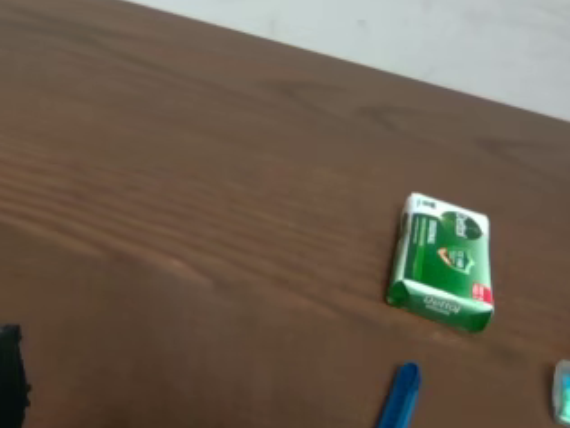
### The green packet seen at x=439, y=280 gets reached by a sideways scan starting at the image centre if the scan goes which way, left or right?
right

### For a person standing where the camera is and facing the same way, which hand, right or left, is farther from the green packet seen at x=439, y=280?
left

